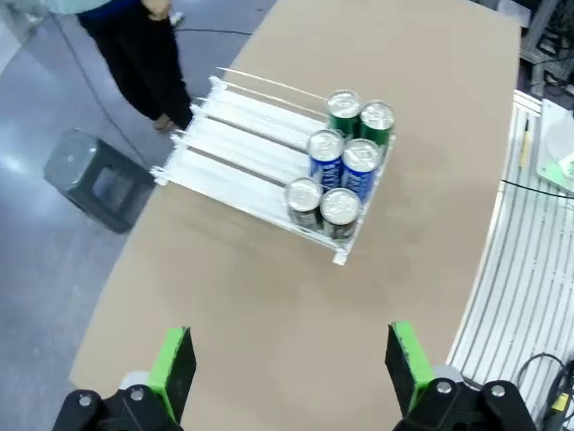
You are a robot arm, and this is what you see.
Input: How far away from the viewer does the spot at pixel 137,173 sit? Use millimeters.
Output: 1573 mm
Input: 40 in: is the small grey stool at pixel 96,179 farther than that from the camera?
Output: Yes
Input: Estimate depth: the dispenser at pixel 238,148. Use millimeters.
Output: 674 mm
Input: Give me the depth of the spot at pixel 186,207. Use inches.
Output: 25.8 in
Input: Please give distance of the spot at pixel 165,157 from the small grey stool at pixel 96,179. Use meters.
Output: 0.461 m
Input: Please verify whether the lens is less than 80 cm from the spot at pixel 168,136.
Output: No
